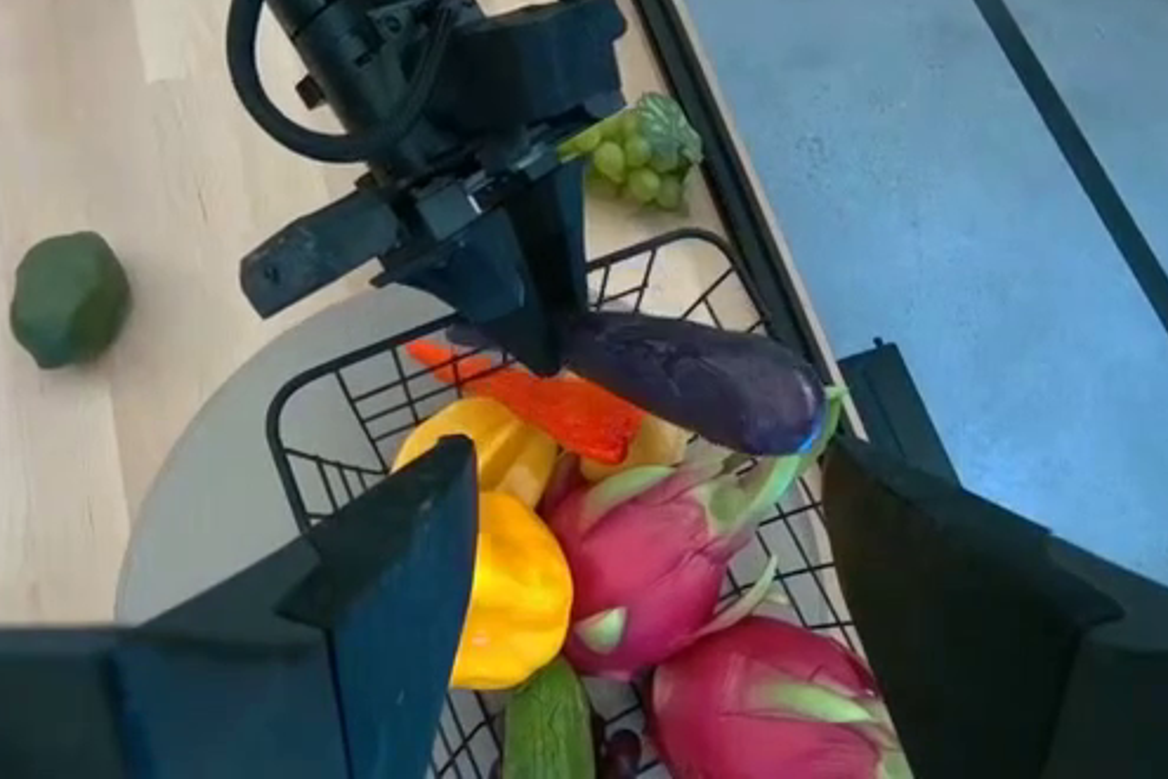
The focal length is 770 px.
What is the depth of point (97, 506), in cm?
40.1
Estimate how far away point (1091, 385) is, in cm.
135.9
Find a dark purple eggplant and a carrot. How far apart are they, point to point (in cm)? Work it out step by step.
Dark purple eggplant: at (692, 371), depth ≈ 23.6 cm
Carrot: at (543, 402), depth ≈ 36.7 cm
Difference across the image ≈ 5.2 cm
Depth difference = 36.7 − 23.6 = 13.1 cm
Total distance = √(difference across the image² + depth difference²) = √(5.2² + 13.1²) = 14.1 cm
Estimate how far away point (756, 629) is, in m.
0.340
